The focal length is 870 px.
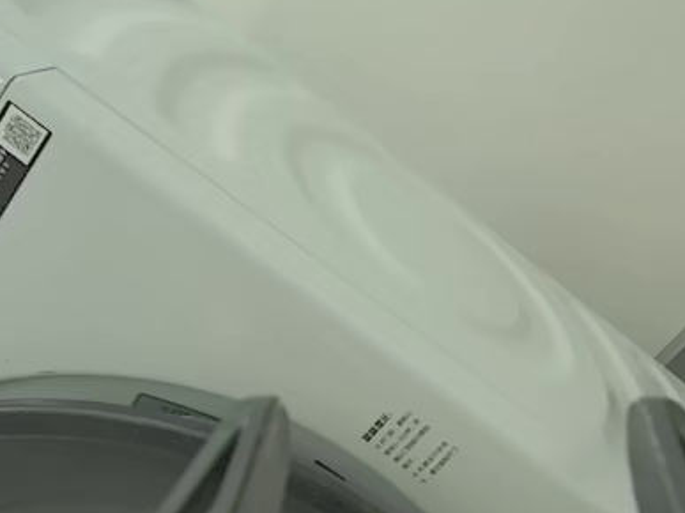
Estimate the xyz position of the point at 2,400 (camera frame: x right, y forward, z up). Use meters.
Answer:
(-0.164, 0.426, -0.070)

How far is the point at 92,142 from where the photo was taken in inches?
15.34

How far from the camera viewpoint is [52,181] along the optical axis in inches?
15.61

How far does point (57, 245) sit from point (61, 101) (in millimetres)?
63

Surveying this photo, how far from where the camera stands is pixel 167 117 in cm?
48.0

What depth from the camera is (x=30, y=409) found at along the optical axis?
1.363 feet

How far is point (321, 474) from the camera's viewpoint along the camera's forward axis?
41.6 cm

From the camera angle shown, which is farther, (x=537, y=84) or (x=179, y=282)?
(x=537, y=84)

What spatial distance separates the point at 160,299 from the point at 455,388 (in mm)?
149

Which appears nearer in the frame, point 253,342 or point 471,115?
point 253,342

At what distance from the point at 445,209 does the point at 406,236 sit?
19.4 centimetres

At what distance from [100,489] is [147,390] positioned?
0.201ft

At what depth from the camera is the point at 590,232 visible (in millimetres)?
994

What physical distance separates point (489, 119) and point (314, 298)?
60.1cm

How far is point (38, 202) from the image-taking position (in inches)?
15.81

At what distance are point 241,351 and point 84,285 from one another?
77 mm

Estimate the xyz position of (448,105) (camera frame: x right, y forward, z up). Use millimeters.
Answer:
(115, 966, 160)

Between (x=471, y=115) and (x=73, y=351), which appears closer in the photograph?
(x=73, y=351)

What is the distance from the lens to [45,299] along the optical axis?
42.1 cm

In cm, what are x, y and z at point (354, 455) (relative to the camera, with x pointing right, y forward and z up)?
(0.5, 43.5, -10.1)

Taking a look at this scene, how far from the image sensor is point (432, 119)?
0.973 metres
